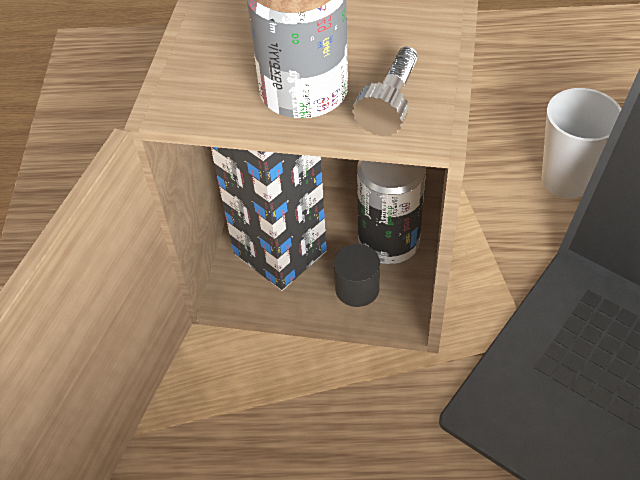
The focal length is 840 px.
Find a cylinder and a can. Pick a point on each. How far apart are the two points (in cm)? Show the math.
Cylinder: pixel (357, 275), depth ≈ 81.8 cm
Can: pixel (390, 208), depth ≈ 80.3 cm
Offset across the image ≈ 7.2 cm
Depth offset = 81.8 - 80.3 = 1.5 cm
Total distance = √(offset across the image² + depth offset²) = √(7.2² + 1.5²) = 7.4 cm
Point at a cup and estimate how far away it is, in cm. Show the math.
Pixel: (570, 151)
Opposite edges: (547, 189), (592, 89)
Apparent size = √((592 - 547)² + (189 - 89)²) = 110 px
Real size ≈ 12.0 cm
Distance = focal length × real size / apparent size = 840 × 12.0 / 110 = 91.6 cm
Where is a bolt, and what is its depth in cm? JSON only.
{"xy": [386, 98], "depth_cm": 59.2}
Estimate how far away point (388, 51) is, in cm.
67.6
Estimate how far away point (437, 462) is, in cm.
76.4
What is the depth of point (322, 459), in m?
0.77
